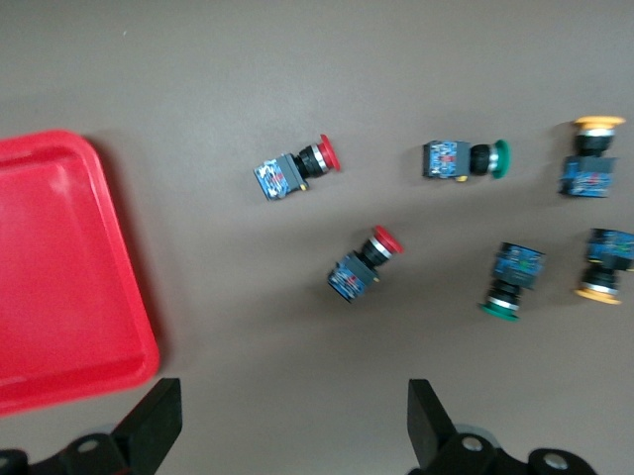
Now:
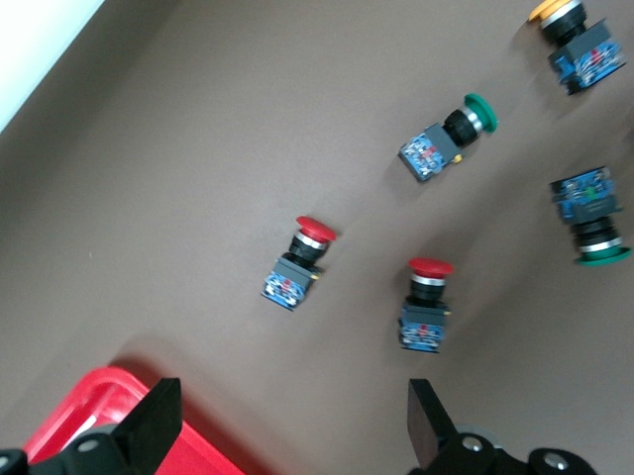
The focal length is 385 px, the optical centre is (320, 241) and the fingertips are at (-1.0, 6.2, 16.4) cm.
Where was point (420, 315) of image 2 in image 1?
[357, 267]
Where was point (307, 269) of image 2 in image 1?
[302, 177]
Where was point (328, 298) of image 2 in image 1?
[299, 211]
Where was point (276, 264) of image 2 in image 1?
[281, 156]
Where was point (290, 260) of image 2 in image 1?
[294, 161]
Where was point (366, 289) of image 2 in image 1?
[330, 224]
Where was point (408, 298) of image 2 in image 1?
[355, 252]
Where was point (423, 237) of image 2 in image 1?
[396, 217]
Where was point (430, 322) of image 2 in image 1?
[360, 277]
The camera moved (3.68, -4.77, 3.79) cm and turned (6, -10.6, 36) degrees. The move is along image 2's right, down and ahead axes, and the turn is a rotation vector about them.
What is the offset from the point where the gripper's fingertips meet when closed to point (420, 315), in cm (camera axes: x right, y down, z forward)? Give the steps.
In image 1: (357, 267)
Lens distortion: small
With the camera's turn undone = (357, 267) rotated by (-6, 10.6, -36) degrees = (448, 257)
Shift in y = 257 - 315 = -58 px
Pixels from centre = 257 - 241 = 16 px
Depth = (focal length * move down - pixels from centre * move ahead) / shift = (385 * (-4.77) - 16 * 3.79) / (-58) = (-1836.45 - 60.64) / (-58) = -1897.09 / (-58) = 32.7 cm
Right of the camera = (x - centre x) * depth / focal length = (420 - 320) * 32.7 / 385 = 8.5 cm
Down from the camera = (y - centre y) * depth / focal length = (315 - 241) * 32.7 / 385 = 6.3 cm
From the fingertips = (right, down, depth) - fingertips = (8.5, 6.3, 32.7) - (-1.0, 6.2, 16.4) = (9.5, 0.1, 16.3) cm
If I closed now, would that point be between the fingertips? no
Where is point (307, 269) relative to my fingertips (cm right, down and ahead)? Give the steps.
In image 1: (302, 177)
Lens distortion: small
With the camera's turn undone = (302, 177) rotated by (-6, 10.6, -36) degrees = (347, 216)
Shift in y = 216 - 269 = -53 px
Pixels from centre = 216 - 241 = -25 px
Depth = (focal length * move down - pixels from centre * move ahead) / shift = (385 * (-4.77) - (-25) * 3.79) / (-53) = (-1836.45 - (-94.75)) / (-53) = -1741.7 / (-53) = 32.9 cm
Right of the camera = (x - centre x) * depth / focal length = (307 - 320) * 32.9 / 385 = -1.1 cm
Down from the camera = (y - centre y) * depth / focal length = (269 - 241) * 32.9 / 385 = 2.4 cm
From the fingertips = (right, down, depth) - fingertips = (-1.1, 2.4, 32.9) - (-1.0, 6.2, 16.4) = (-0.1, -3.8, 16.5) cm
If I closed now, would that point be between the fingertips? no
